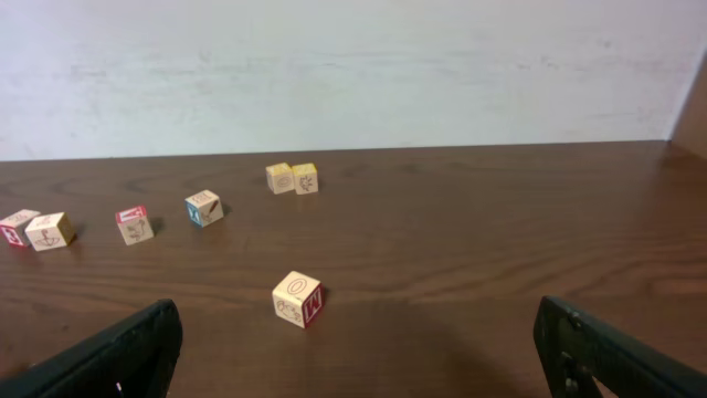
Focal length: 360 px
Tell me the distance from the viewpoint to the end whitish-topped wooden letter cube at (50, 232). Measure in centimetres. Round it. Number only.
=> 39
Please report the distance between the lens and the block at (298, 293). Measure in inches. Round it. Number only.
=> 11
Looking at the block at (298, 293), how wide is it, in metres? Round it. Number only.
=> 0.04
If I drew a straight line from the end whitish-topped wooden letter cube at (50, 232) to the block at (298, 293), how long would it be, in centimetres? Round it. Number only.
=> 30
